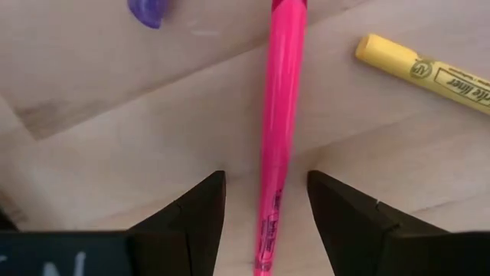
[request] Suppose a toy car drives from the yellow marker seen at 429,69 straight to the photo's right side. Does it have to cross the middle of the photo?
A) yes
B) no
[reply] B
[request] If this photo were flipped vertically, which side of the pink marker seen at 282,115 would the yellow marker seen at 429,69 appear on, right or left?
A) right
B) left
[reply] A
